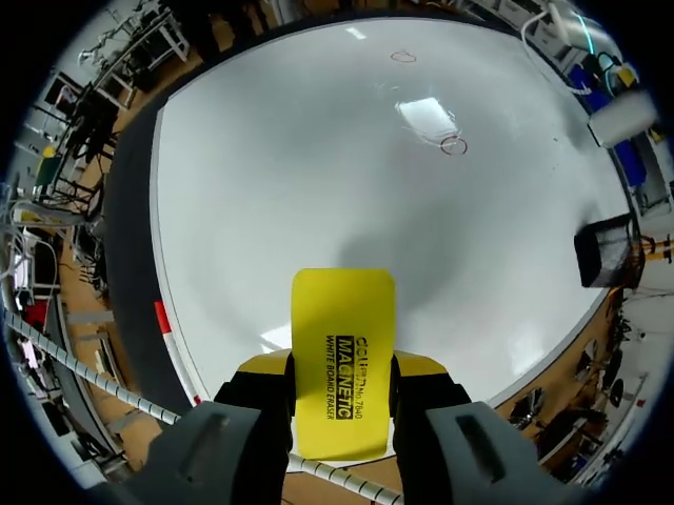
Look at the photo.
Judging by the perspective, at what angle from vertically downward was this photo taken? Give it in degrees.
Approx. 8°
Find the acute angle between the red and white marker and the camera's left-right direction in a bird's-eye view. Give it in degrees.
Approx. 70°
